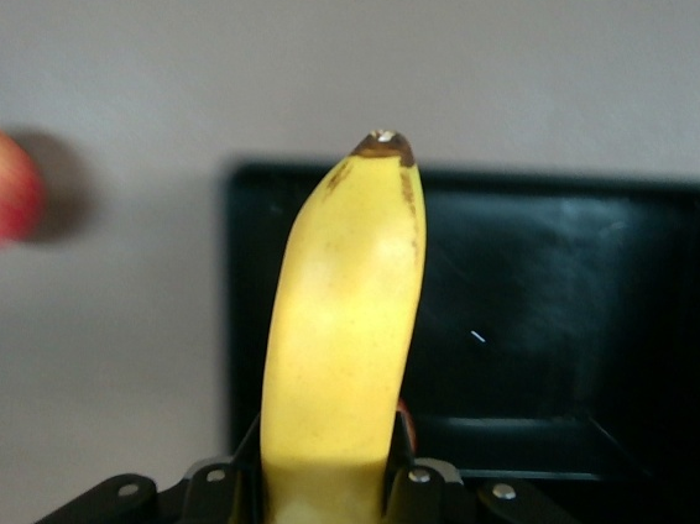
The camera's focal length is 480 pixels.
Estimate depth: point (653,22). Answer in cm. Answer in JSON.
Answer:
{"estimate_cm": 31.1}
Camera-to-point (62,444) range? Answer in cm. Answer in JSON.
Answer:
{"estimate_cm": 36.8}
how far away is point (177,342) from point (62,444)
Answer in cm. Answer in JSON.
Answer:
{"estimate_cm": 12.6}
